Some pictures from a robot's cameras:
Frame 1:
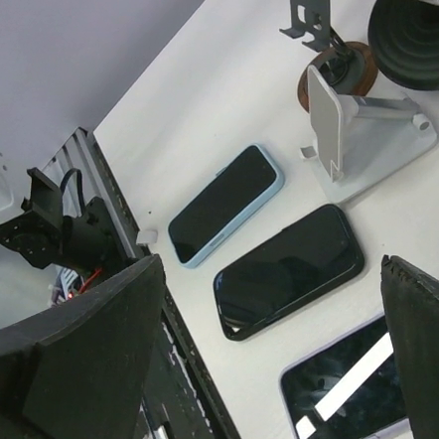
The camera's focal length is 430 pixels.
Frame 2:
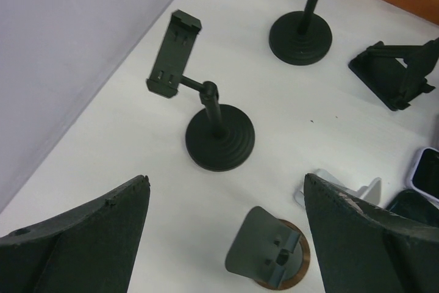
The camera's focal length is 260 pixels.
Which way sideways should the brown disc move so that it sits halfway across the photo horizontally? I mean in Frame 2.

Left.

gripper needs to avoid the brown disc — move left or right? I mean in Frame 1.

Left.

